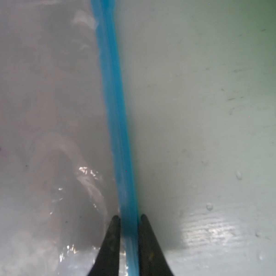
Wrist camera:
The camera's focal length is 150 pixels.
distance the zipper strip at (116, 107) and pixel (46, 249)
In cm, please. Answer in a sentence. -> A string stretched from the zipper strip at (116, 107) to pixel (46, 249) would measure 9.6 cm.
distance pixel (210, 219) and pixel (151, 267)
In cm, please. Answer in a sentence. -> A string stretched from pixel (210, 219) to pixel (151, 267) would measure 4.9 cm.
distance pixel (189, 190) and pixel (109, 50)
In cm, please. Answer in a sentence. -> A string stretched from pixel (189, 190) to pixel (109, 50) would measure 8.9 cm.
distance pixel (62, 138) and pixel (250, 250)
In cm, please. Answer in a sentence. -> A string stretched from pixel (62, 138) to pixel (250, 250) would measure 12.5 cm.
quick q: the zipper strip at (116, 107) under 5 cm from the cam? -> Nope.
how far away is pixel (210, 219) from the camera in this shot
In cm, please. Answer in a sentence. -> The camera's distance to pixel (210, 219) comes out to 9.4 cm.
